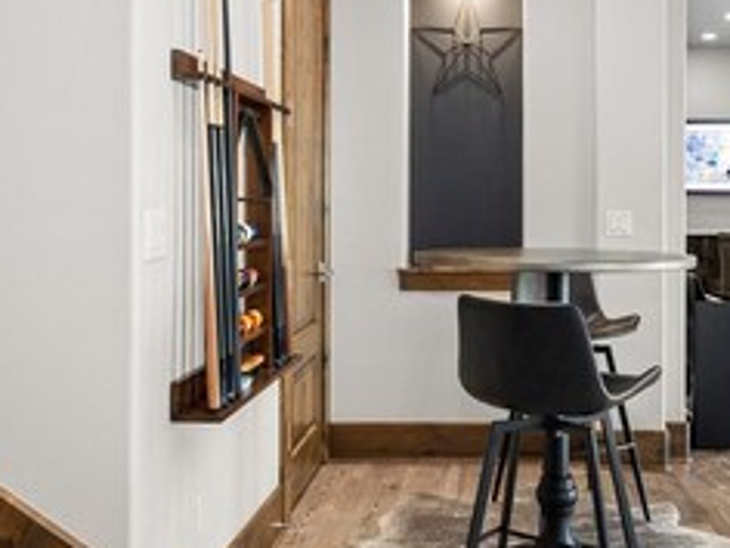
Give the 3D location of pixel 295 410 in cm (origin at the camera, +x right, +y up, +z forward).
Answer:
(-25, -54, 396)

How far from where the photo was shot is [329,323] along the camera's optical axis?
459cm

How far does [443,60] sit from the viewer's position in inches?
184

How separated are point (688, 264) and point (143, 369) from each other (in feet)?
5.35

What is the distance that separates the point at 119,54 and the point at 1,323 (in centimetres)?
66

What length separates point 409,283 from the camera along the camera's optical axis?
14.9 ft

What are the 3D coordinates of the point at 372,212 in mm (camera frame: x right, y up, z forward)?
(59, 303, 4566)

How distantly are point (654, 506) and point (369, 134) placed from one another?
6.91 feet

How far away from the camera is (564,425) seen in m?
2.48

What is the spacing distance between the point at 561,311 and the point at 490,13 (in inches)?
108

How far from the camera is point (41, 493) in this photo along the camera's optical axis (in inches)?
91.4

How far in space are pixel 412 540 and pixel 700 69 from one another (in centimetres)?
770

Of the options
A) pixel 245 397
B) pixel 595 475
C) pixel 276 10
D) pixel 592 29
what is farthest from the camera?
pixel 592 29

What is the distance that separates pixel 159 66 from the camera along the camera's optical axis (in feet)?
7.83

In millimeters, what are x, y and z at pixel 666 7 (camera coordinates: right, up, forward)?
(1406, 1238, 4193)

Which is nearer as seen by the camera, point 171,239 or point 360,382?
point 171,239

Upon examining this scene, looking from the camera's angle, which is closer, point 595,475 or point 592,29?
point 595,475

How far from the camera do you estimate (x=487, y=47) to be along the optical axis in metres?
4.60

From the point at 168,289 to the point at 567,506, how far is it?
1.36m

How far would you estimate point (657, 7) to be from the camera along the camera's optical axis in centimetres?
415

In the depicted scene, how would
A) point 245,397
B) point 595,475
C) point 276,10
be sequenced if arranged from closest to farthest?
point 595,475, point 245,397, point 276,10

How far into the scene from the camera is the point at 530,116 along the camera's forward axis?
4.49 meters
